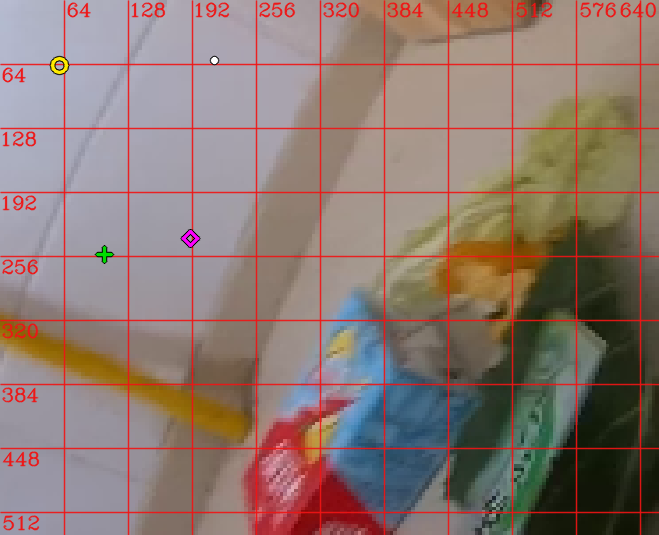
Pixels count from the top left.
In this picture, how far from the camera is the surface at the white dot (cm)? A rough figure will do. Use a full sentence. The depth of the surface at the white dot is 52 centimetres.
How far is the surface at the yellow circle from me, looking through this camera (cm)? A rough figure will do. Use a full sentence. The distance from the camera to the surface at the yellow circle is 48 centimetres.
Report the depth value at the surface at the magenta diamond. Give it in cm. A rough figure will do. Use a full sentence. The distance between the lens and the surface at the magenta diamond is 51 centimetres.
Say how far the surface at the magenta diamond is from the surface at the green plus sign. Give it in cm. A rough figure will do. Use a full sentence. The real-world distance between the surface at the magenta diamond and the surface at the green plus sign is approximately 6 centimetres.
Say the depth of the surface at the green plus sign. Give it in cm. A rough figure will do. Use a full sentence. The surface at the green plus sign lies at roughly 49 centimetres from the camera.
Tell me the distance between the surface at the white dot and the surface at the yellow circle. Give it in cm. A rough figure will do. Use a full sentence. The straight-line distance between the surface at the white dot and the surface at the yellow circle is 11 centimetres.
